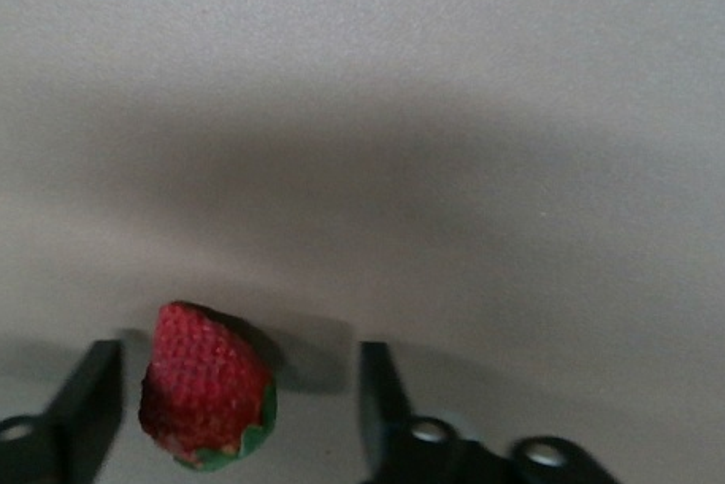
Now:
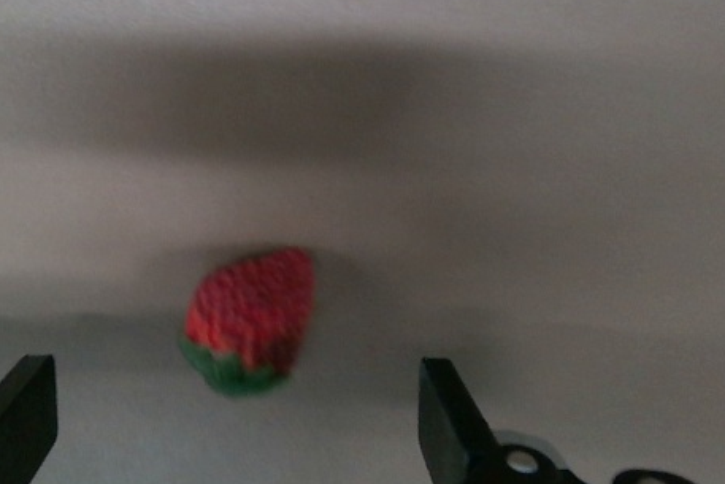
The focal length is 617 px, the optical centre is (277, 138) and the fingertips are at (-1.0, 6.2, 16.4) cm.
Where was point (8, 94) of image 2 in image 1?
[3, 124]
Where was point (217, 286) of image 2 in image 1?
[171, 360]
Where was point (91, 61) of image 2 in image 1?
[89, 104]
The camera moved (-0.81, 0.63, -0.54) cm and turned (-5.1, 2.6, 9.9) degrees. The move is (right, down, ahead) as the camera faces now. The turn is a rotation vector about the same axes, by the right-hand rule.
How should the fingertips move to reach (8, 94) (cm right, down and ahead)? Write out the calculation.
Match in image 1: (3, 124)
Lens distortion: small
With the camera's turn undone = (3, 124) rotated by (5.1, -2.6, -9.9) degrees = (-35, 119)
Disparity in x = -35 − 8 = -43 px
Pixels from centre = -35 − 277 = -312 px
Depth = (focal length × move right − pixels from centre × move ahead) ÷ disparity = (617 × (-0.81) − (-312) × (-0.54)) ÷ (-43) = (-499.77 − 168.48) ÷ (-43) = -668.25 ÷ (-43) = 15.5 cm
Right of the camera = (x − centre x) × depth ÷ focal length = (8 − 277) × 15.5 ÷ 617 = -6.8 cm
Down from the camera = (y − centre y) × depth ÷ focal length = (94 − 138) × 15.5 ÷ 617 = -1.1 cm
Offset = (right, down, depth) − fingertips = (-6.8, -1.1, 15.5) − (-1.0, 6.2, 16.4) = (-5.8, -7.3, -0.9) cm
Between the fingers? no
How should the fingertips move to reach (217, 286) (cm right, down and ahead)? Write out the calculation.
Match in image 1: (171, 360)
Lens distortion: small
With the camera's turn undone = (171, 360) rotated by (5.1, -2.6, -9.9) degrees = (180, 318)
Disparity in x = 180 − 217 = -37 px
Pixels from centre = 180 − 277 = -97 px
Depth = (focal length × move right − pixels from centre × move ahead) ÷ disparity = (617 × (-0.81) − (-97) × (-0.54)) ÷ (-37) = (-499.77 − 52.38) ÷ (-37) = -552.15 ÷ (-37) = 14.9 cm
Right of the camera = (x − centre x) × depth ÷ focal length = (217 − 277) × 14.9 ÷ 617 = -1.4 cm
Down from the camera = (y − centre y) × depth ÷ focal length = (286 − 138) × 14.9 ÷ 617 = 3.6 cm
Offset = (right, down, depth) − fingertips = (-1.4, 3.6, 14.9) − (-1.0, 6.2, 16.4) = (-0.4, -2.6, -1.5) cm
Between the fingers? no
